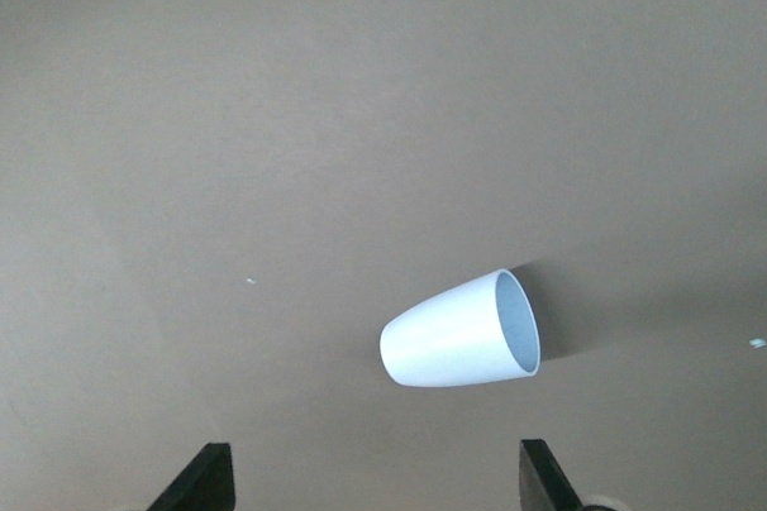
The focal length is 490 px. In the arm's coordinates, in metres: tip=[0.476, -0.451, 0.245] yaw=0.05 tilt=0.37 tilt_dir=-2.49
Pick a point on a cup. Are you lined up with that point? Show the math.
Cup: pixel (471, 335)
Going straight down, the gripper lands at: (474, 306)
Gap right in the image ≈ 0.000 m
Gap up in the image ≈ -0.019 m
Image right, in the arm's axes = (cos(yaw), sin(yaw)) = (cos(0.05), sin(0.05)) = (0.999, 0.050)
Image up, in the arm's axes = (-sin(yaw), cos(yaw)) = (-0.050, 0.999)
Move = gap right × image right + gap up × image up = 0.000 × (0.999, 0.050) + (-0.019) × (-0.050, 0.999) = (0.001, -0.019) m
New position = tip + move = (0.476, -0.451) + (0.001, -0.019) = (0.477, -0.470) m
Distance to move = √(0.001² + (-0.019)²) = 0.019 m
Lined up (within 0.02 m)? 0.019 < 0.02, so yes
